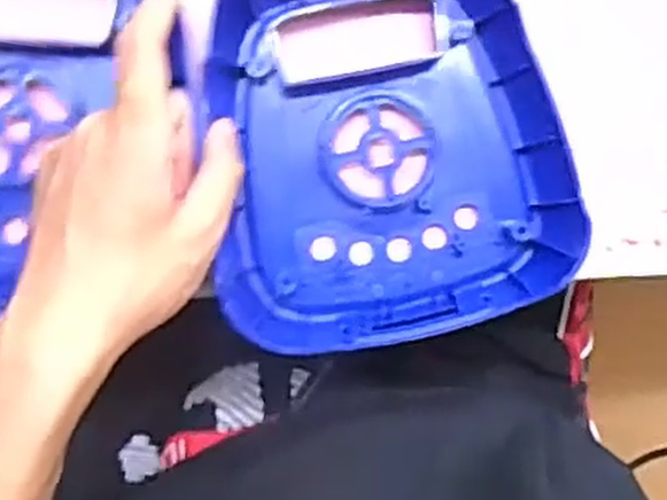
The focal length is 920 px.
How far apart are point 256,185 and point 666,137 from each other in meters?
0.209

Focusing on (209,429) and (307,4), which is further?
(209,429)

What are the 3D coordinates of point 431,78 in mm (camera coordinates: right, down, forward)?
(48, -84, 438)

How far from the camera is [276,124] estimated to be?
44.3cm

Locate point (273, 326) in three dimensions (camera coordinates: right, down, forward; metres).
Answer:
(-0.026, 0.033, 0.416)

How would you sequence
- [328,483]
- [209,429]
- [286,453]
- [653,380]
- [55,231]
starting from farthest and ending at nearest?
1. [653,380]
2. [209,429]
3. [286,453]
4. [328,483]
5. [55,231]

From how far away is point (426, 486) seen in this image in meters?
0.391

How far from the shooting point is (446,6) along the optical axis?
0.421 metres

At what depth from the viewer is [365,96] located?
433 millimetres

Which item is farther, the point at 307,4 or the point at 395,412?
the point at 395,412

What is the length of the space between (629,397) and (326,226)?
0.604m

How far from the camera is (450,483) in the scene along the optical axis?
391 millimetres

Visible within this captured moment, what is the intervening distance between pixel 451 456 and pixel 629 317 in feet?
1.901

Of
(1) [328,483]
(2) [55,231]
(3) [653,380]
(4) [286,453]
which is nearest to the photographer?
(2) [55,231]

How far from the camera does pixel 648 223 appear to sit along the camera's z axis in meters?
0.452

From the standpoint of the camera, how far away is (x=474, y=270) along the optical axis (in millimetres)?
439

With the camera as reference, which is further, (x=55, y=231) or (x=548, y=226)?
(x=548, y=226)

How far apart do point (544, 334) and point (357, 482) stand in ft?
0.750

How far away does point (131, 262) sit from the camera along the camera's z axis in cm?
36.0

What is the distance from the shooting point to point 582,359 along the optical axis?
61.3 centimetres

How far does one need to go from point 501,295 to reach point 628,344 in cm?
55.4

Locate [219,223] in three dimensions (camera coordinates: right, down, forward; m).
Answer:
(-0.046, -0.012, 0.382)

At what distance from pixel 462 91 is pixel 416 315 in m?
0.110
